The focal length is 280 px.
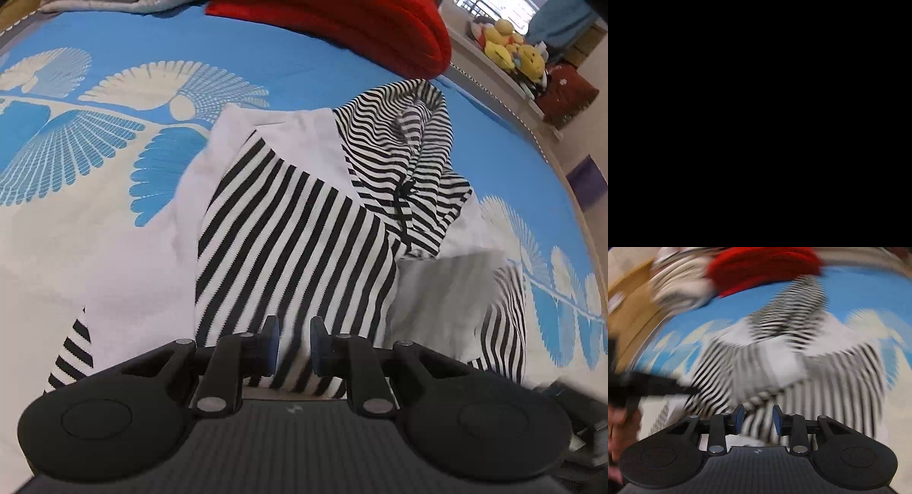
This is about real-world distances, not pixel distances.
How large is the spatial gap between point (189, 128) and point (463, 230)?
36.1 cm

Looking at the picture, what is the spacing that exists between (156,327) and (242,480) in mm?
172

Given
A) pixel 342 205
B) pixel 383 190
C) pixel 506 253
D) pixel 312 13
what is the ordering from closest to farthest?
1. pixel 342 205
2. pixel 383 190
3. pixel 506 253
4. pixel 312 13

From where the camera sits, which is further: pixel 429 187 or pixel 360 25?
pixel 360 25

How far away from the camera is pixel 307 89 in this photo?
0.378 m

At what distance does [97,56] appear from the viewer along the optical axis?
0.285 metres

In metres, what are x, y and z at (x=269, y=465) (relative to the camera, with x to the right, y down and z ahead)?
(-0.005, 0.039, 0.041)

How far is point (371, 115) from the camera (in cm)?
37.7

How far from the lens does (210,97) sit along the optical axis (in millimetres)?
304

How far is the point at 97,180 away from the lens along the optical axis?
212mm

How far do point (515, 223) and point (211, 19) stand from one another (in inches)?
29.39

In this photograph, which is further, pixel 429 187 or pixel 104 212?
pixel 429 187

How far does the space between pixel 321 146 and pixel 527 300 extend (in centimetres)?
40.9

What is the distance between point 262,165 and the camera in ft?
0.825

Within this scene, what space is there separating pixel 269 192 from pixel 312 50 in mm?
414

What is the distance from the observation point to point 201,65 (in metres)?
0.334

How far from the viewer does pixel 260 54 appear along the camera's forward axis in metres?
0.392

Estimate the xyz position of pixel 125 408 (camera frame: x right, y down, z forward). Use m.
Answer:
(-0.040, 0.036, 0.050)

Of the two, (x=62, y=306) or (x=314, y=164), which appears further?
(x=314, y=164)

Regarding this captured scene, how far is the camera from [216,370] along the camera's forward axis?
7.3cm

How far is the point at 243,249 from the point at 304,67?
37.2cm

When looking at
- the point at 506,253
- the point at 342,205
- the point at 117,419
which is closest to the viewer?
the point at 117,419

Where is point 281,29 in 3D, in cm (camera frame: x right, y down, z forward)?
(-3.5, -48.2, 47.0)
